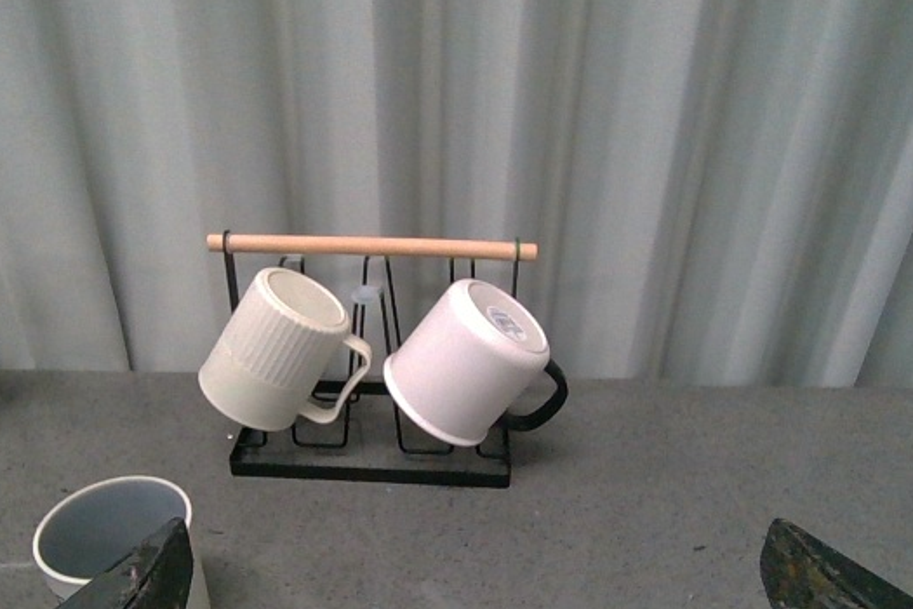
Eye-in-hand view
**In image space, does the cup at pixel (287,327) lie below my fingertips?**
no

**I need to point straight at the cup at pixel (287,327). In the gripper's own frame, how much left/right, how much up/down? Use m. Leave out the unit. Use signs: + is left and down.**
[0.090, 0.135]

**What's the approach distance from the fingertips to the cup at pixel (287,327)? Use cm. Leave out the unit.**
34.9

